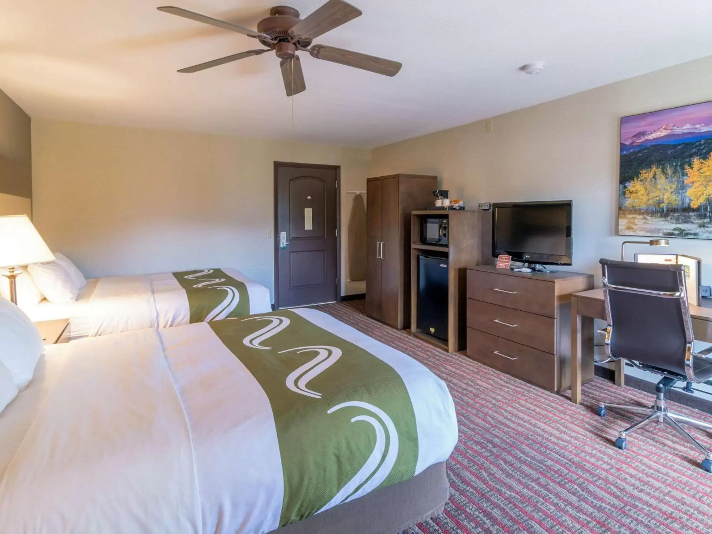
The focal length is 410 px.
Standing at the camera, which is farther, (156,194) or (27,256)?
(156,194)

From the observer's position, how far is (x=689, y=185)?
2783 mm

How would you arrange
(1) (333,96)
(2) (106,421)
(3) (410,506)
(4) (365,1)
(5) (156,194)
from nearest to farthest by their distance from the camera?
(2) (106,421) → (3) (410,506) → (4) (365,1) → (1) (333,96) → (5) (156,194)

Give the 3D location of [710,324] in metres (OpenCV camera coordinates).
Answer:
(1.97, 0.32, 2.21)

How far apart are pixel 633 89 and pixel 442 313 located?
8.15ft

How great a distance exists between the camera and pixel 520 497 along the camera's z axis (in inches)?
78.2

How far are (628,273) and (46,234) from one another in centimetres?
548

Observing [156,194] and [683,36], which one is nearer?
[683,36]

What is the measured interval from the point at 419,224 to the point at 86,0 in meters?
3.27

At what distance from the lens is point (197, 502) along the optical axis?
1.22m

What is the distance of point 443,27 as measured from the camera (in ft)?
7.69

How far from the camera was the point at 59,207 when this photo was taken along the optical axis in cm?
464

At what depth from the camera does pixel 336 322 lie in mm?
2656

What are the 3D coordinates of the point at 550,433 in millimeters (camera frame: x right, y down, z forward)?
(1236, 1054, 2550)

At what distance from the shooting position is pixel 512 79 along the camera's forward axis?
3162mm

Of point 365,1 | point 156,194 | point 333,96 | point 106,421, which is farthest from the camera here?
point 156,194

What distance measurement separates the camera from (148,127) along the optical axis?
4.92 meters

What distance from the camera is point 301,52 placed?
2.71 m

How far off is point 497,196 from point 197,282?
3208 millimetres

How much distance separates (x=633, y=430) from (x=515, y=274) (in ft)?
4.47

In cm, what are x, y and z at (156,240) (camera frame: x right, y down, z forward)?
(-245, -33, 511)

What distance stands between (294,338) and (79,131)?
4095 mm
